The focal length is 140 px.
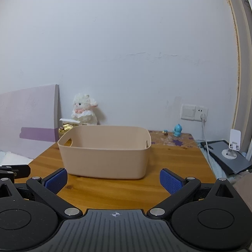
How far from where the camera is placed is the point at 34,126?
2.978ft

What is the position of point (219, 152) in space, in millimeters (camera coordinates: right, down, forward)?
(536, 139, 689)

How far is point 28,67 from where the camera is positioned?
2.886 ft

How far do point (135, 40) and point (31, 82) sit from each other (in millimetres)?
811

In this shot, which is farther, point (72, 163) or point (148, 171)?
point (148, 171)

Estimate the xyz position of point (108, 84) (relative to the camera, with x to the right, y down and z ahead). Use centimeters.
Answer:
(-10.3, -25.1, 85.6)

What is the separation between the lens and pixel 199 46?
2.284ft

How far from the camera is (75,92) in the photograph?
0.90 metres

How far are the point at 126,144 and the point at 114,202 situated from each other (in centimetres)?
28.4

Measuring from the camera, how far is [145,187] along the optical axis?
1.378ft

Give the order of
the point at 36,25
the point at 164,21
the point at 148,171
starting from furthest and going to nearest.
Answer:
the point at 36,25, the point at 164,21, the point at 148,171

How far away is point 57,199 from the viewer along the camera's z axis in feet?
0.20

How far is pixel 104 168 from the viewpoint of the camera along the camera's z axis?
421mm

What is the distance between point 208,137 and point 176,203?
3.133ft

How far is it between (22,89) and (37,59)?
26.5 cm

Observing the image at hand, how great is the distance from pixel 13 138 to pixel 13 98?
34.2 centimetres

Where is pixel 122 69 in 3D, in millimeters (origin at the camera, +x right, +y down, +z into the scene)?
(-17, -338, 816)

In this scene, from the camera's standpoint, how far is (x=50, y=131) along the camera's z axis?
89.0 centimetres

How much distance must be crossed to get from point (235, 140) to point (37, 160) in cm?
96.7

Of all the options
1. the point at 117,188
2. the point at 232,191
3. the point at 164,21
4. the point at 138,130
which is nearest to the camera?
the point at 232,191

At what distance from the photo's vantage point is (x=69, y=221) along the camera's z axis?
4.6cm

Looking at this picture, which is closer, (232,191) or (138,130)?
(232,191)
